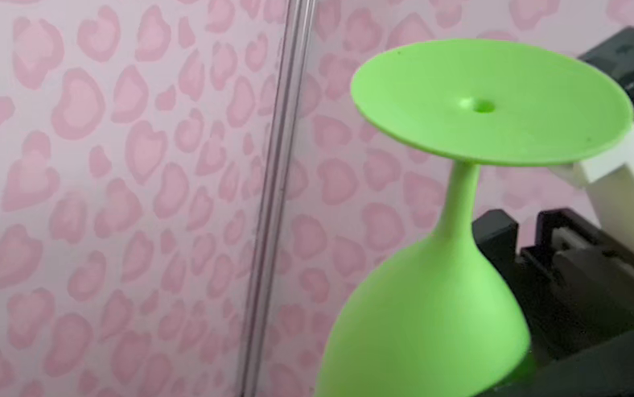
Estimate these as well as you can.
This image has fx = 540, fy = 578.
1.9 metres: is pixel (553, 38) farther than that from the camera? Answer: no
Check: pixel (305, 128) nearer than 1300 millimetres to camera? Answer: yes
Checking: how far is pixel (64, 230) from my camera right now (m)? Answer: Estimated at 0.563 metres.
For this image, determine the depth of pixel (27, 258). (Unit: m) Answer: Pixel (27, 258) sits about 0.526 metres away.
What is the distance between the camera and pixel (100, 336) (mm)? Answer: Estimated at 651 millimetres.
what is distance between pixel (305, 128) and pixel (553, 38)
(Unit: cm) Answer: Somewhere around 36.6 centimetres.
